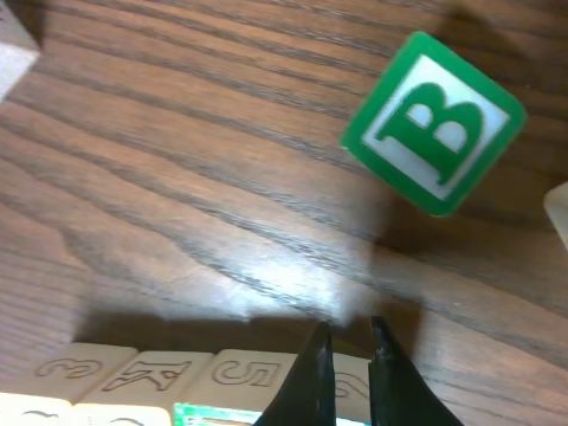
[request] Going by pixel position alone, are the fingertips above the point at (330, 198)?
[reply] no
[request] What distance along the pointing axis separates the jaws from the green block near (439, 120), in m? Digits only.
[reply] 0.011
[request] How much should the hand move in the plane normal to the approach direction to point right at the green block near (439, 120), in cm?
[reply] right by 2.2 and up by 5.5
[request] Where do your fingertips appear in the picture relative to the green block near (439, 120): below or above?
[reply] below
